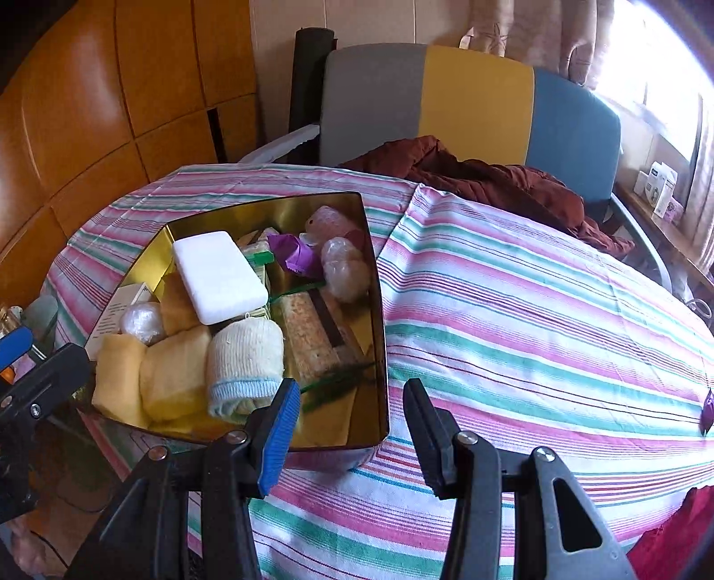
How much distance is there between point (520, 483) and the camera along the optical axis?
0.200 feet

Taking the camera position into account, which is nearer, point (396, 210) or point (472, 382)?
point (472, 382)

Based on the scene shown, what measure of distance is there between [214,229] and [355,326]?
245 millimetres

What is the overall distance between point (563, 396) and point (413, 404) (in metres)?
0.195

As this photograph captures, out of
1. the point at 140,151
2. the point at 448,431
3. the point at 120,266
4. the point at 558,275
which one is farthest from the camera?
the point at 140,151

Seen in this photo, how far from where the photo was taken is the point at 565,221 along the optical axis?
414mm

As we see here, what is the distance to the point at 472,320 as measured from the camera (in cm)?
24.3

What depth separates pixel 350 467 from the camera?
0.517 feet

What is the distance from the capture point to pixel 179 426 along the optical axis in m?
0.172

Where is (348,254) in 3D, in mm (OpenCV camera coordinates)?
(-2, -53, 249)

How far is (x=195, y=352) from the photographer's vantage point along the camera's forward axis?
0.175 m

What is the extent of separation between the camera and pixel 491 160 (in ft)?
2.379

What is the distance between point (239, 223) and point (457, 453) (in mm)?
350

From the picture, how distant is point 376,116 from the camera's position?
78.4 cm

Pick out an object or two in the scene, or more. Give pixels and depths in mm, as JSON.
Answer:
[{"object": "striped tablecloth", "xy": [513, 312], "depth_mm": 249}, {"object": "soft rolled sock", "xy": [246, 362], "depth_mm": 163}]

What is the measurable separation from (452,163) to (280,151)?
53.0 cm

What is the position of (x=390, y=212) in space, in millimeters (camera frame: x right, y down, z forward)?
(56, -141, 369)
